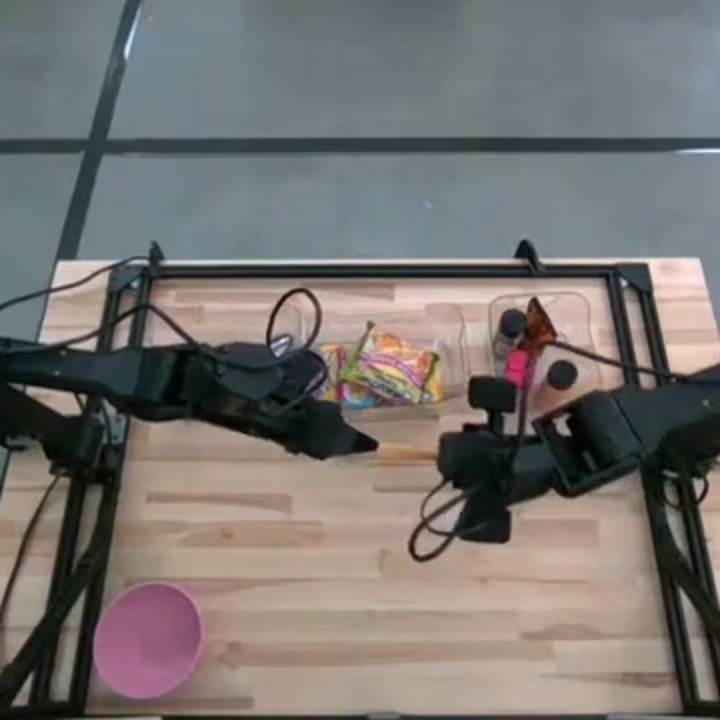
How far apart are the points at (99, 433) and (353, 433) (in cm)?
43.0
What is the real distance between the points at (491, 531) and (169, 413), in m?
0.370
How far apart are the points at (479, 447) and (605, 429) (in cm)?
14.0
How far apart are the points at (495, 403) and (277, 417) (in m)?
0.245
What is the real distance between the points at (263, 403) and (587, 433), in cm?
33.5
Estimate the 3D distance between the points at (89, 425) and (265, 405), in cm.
35.3
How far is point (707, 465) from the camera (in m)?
0.899
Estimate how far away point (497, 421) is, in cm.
73.0
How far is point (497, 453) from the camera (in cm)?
58.6
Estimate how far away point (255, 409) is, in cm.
69.2
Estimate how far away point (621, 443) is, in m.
0.568
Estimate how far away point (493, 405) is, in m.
0.720
